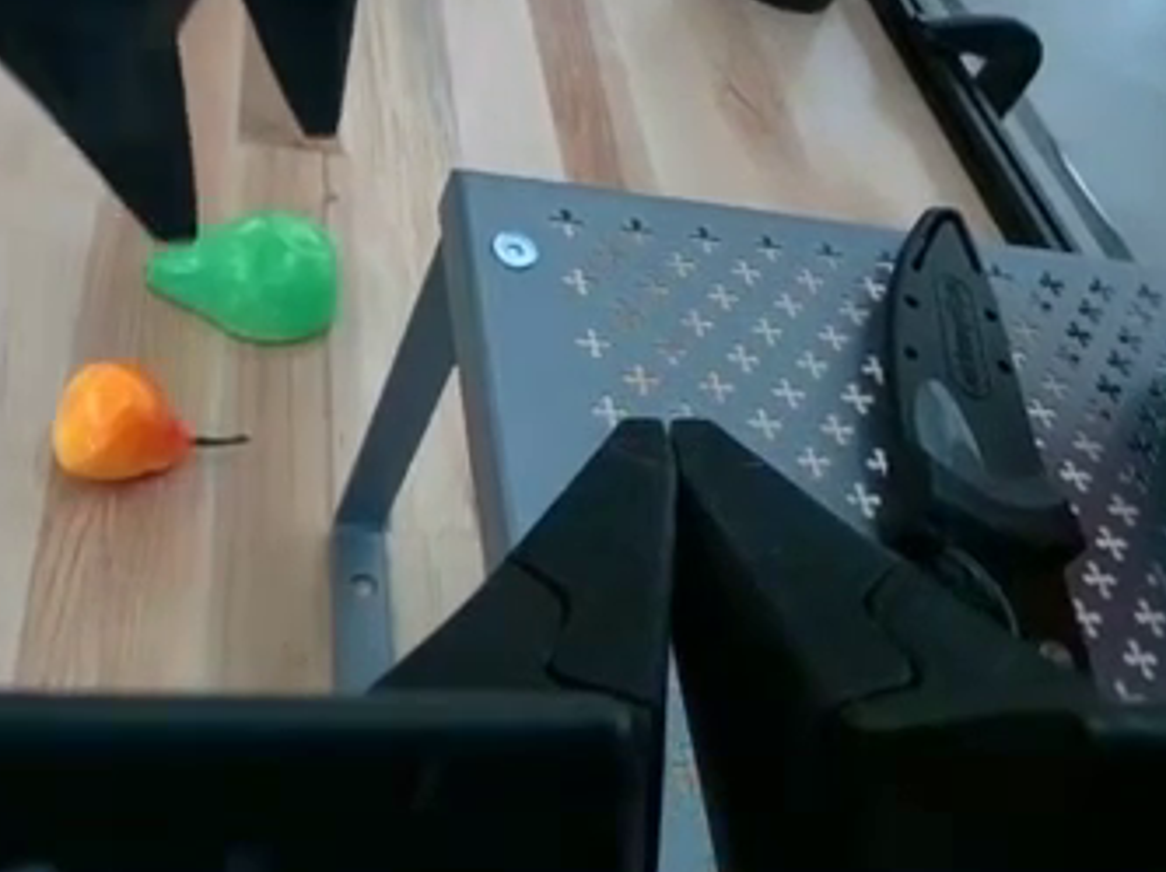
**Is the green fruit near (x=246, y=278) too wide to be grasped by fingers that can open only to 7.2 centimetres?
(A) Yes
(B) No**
B

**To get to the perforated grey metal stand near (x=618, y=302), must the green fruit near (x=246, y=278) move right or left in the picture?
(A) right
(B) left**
A

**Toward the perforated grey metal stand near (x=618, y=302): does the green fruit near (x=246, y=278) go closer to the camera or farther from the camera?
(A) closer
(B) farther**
A

